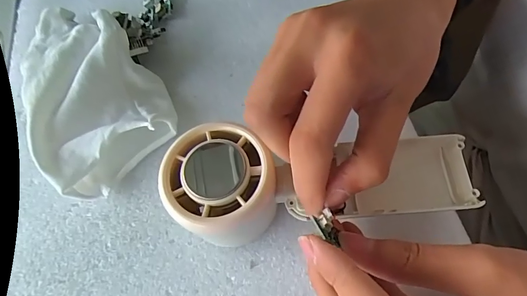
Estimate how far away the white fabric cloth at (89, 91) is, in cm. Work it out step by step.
Edges: (98, 10), (98, 197)
Actual span: about 12.4 cm
Apparent span = 197 - 10 = 187 px
Focal length: about 360 px
Distance from the camera = focal length * actual span / apparent span = 360 * 12.4 / 187 = 23.9 cm
